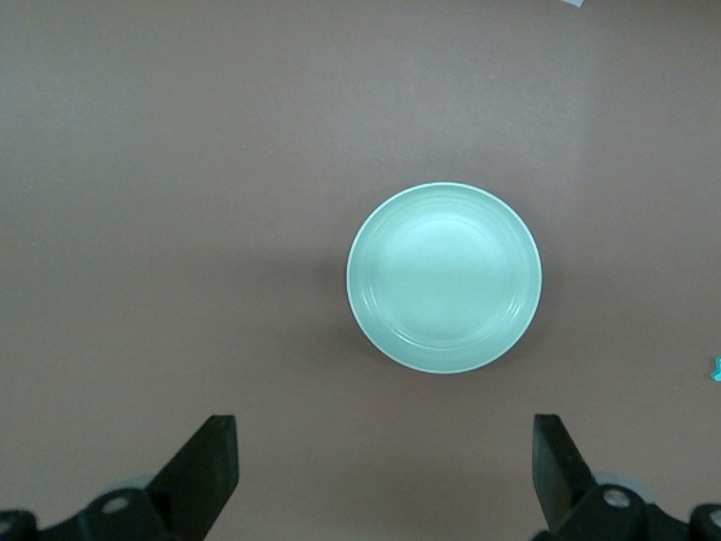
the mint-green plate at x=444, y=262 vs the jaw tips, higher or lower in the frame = higher
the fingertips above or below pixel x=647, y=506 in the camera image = above
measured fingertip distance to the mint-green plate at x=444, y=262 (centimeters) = 36.9
